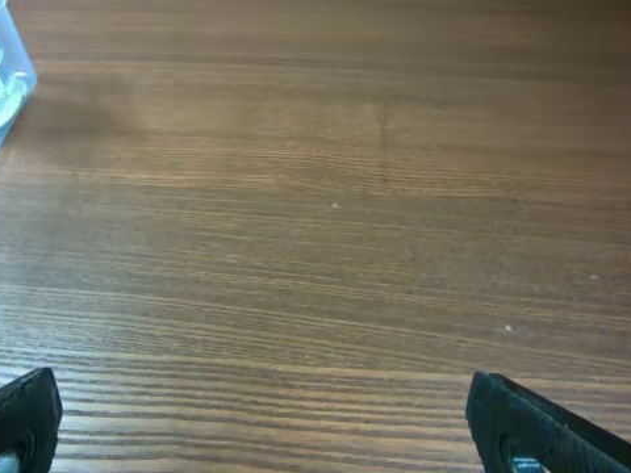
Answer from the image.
The spot at (326, 242) sits 0.26m from the camera.
From the lens, the spot at (458, 271) is about 0.25m away.
In this image, the depth of the spot at (596, 214) is roughly 0.29m.
